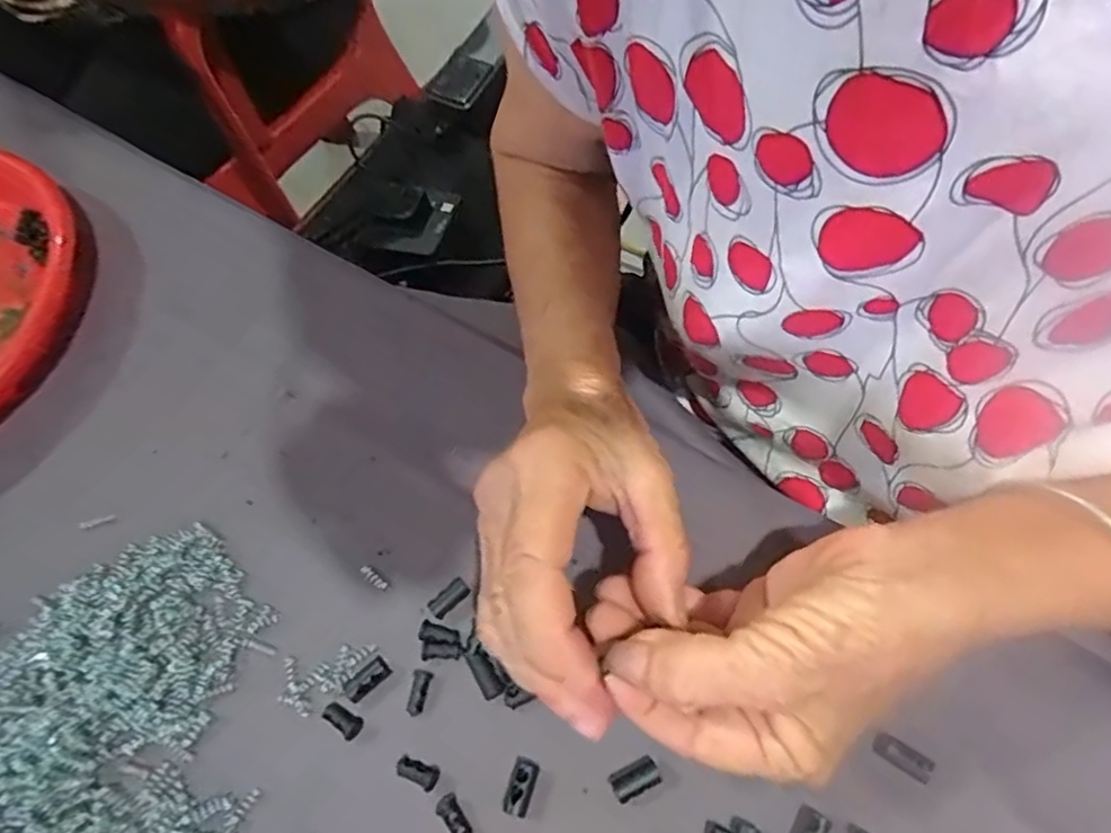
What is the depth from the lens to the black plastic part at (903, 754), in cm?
25.4
